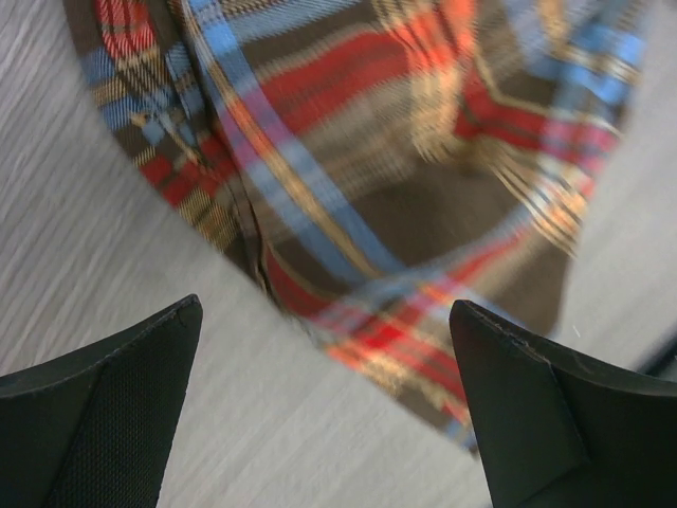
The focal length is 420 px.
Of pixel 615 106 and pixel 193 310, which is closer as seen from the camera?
pixel 193 310

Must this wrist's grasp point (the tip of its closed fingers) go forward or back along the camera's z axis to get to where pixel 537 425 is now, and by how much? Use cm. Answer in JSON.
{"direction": "back", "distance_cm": 5.9}

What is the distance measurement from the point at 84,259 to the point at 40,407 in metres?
0.107

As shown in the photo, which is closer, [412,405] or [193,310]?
[193,310]

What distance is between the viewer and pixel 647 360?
9.68 inches

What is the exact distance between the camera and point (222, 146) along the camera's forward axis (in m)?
0.150

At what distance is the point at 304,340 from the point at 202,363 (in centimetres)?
4.6

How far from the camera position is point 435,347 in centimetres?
20.8

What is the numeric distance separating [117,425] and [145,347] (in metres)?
0.019

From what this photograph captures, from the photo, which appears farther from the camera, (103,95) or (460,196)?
(460,196)

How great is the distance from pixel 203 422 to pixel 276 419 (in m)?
0.035

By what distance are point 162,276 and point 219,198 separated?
0.041 m

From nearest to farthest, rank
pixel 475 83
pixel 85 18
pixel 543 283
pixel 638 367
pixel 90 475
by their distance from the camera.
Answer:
1. pixel 90 475
2. pixel 85 18
3. pixel 475 83
4. pixel 543 283
5. pixel 638 367

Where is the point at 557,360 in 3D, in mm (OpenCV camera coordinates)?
(48, 23, 90)

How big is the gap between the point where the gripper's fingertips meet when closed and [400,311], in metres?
0.055

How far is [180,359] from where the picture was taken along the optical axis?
12.8cm

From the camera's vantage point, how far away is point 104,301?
16.6 cm

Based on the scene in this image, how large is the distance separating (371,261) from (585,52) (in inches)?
4.68

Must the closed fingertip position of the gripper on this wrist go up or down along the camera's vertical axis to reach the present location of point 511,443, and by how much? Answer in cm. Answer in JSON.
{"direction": "down", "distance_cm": 2.9}

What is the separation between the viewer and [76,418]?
75mm

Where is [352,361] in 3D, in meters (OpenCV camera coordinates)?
(0.006, 0.050, 0.199)

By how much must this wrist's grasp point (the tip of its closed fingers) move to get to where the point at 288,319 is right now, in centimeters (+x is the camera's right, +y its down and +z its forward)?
(-2.0, 1.0, 3.7)

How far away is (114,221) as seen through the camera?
0.155 metres

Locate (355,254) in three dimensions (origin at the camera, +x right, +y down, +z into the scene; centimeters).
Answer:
(0.7, -0.1, 17.0)

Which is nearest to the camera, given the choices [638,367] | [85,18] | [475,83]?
[85,18]

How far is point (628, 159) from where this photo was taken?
0.621 feet

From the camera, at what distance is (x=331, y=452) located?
222 millimetres
